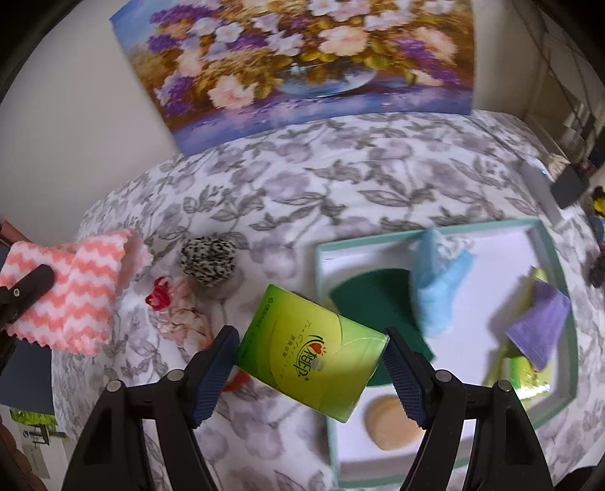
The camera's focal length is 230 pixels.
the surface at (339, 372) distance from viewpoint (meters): 0.092
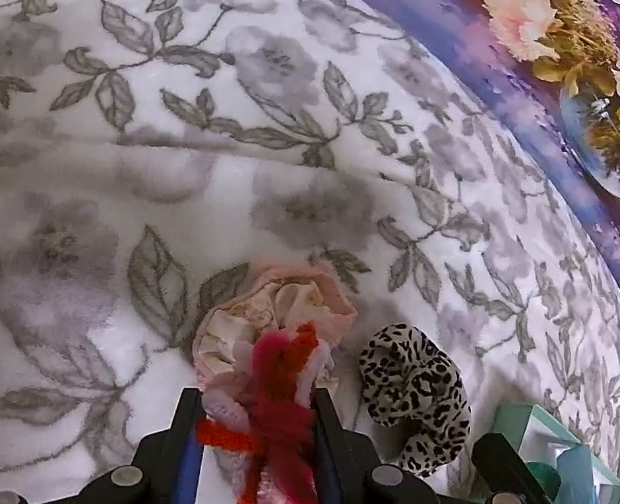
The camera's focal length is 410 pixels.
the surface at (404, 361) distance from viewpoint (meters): 0.188
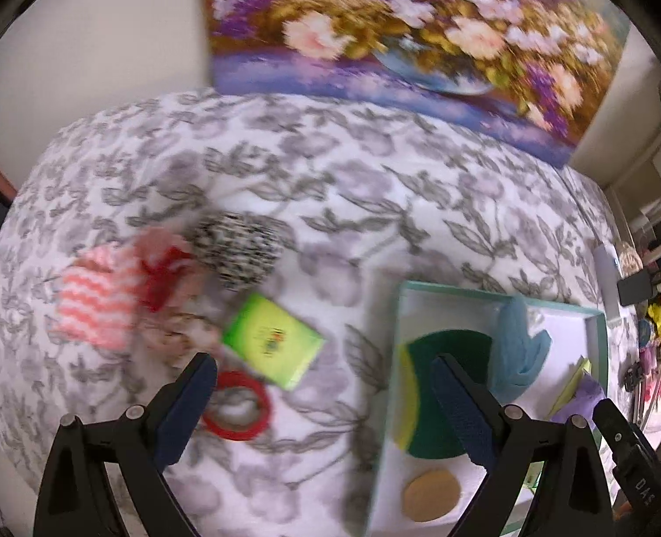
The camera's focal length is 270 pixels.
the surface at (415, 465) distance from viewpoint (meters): 0.164
